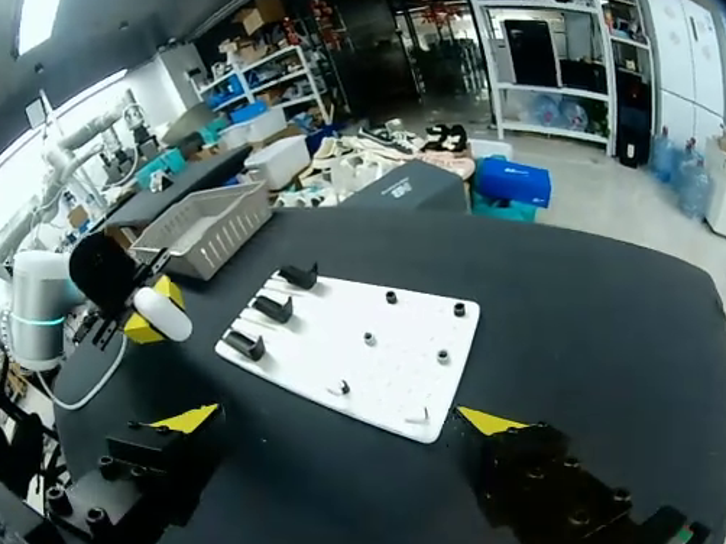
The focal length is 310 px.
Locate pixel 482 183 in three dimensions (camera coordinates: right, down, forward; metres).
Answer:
(0.524, -0.395, 1.229)

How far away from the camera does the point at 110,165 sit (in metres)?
2.381

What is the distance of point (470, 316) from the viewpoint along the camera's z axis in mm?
305

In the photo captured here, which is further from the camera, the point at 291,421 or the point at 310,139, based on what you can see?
the point at 310,139

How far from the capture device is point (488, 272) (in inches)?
14.03

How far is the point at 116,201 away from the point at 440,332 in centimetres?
332.1

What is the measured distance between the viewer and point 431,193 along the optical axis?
794 mm

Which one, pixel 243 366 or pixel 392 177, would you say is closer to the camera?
pixel 243 366

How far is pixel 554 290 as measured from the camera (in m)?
0.308

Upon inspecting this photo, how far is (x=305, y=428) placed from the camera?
0.863 ft

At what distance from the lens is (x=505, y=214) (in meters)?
1.182

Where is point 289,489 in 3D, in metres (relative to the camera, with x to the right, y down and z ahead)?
(-0.063, 0.195, 0.217)

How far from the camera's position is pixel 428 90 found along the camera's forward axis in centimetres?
411.0

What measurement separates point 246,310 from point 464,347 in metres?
0.295

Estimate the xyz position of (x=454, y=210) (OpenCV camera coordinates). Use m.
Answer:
(0.272, -0.184, 0.862)

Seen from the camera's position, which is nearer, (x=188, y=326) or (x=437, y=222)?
(x=188, y=326)

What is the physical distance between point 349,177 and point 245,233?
0.570 metres

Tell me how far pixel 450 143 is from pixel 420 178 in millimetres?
485

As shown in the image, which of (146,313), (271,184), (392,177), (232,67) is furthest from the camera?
(232,67)

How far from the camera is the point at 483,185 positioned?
4.054ft

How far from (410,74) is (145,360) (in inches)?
200.81

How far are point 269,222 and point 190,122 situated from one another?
404.7cm

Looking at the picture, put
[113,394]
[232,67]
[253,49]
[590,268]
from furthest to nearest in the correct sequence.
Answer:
[232,67] → [253,49] → [113,394] → [590,268]
